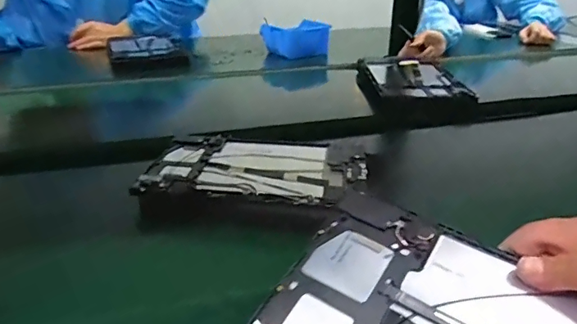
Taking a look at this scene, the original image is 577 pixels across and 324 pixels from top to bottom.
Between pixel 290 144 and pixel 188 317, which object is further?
pixel 290 144

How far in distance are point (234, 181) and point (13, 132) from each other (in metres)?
0.924

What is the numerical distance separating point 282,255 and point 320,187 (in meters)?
0.094

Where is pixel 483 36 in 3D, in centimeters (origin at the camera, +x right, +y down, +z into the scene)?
(54.3, -35.1, 131.4)

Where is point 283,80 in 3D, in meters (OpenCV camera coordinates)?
(-0.013, -0.193, 1.117)

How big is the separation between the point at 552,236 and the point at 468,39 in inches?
48.90

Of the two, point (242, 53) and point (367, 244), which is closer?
point (367, 244)

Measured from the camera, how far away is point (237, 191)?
474 mm

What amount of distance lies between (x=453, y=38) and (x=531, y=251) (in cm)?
88.9

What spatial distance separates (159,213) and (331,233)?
0.735 feet

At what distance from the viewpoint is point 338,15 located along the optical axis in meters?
1.626

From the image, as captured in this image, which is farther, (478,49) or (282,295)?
(478,49)

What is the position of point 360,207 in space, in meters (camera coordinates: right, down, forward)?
(0.046, 0.029, 0.304)

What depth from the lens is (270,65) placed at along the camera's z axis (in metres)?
1.067

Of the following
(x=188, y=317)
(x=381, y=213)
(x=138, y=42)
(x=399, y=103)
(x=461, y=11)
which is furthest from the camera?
(x=461, y=11)

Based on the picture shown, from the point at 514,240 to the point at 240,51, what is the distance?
902mm

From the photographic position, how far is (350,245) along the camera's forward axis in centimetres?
28.6

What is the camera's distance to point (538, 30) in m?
1.149

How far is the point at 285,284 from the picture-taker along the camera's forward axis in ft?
0.883

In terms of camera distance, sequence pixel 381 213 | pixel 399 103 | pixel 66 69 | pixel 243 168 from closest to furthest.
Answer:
pixel 381 213
pixel 243 168
pixel 399 103
pixel 66 69

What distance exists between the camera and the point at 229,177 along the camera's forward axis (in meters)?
0.503

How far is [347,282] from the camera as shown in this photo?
267 mm

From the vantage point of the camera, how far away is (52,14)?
1.222 m
